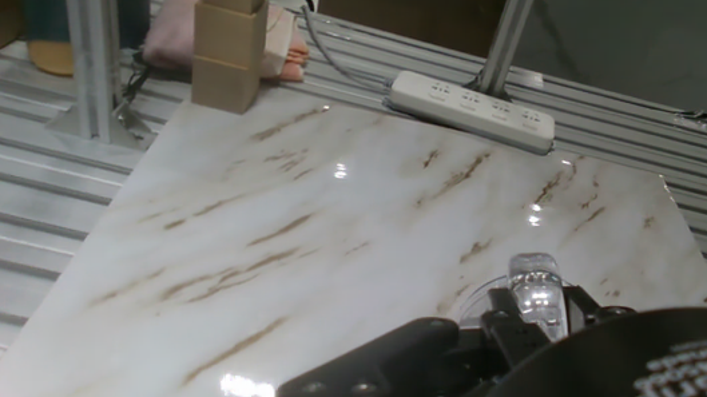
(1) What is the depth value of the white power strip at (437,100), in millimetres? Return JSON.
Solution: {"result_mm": 780}
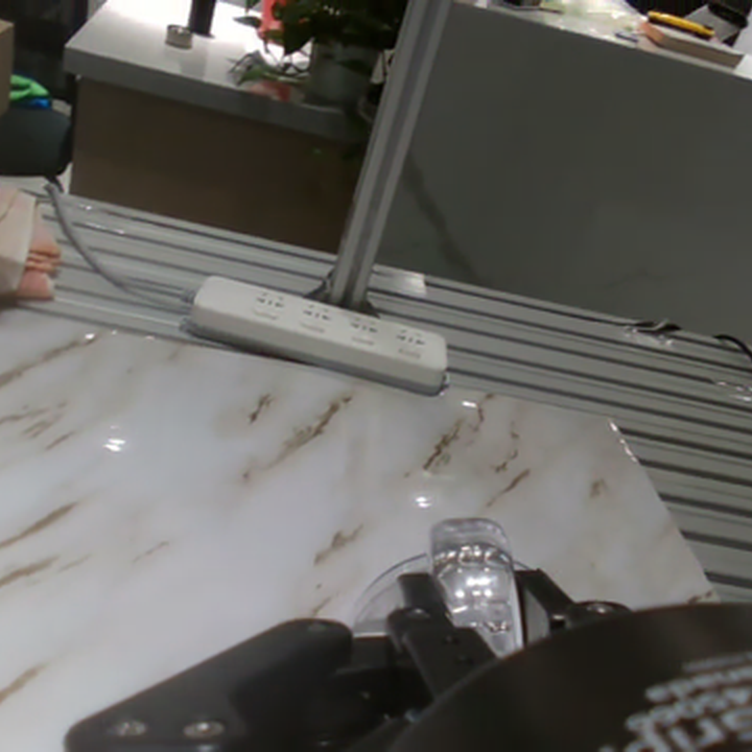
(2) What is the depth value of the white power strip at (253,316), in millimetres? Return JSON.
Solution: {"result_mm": 789}
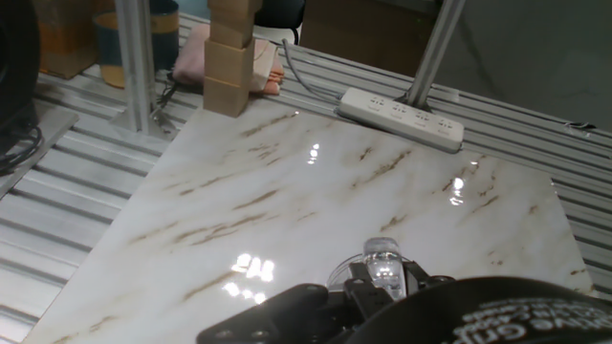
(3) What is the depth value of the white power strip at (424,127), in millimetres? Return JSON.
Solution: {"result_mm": 750}
